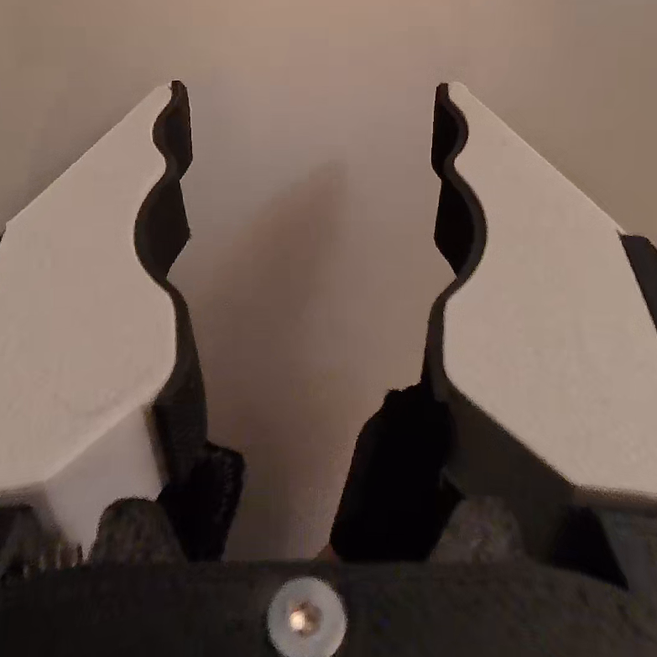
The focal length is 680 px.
From the camera, how far is pixel (200, 16)?
a) 26.6 cm b) 15.0 cm c) 8.5 cm
b)
Quick sanity check: pixel (161, 266) more than 4.8 cm out from the camera?
a) No b) Yes
b)
Is distance camera to pixel (620, 474) smaller than 4.7 cm?
a) No b) Yes
a)
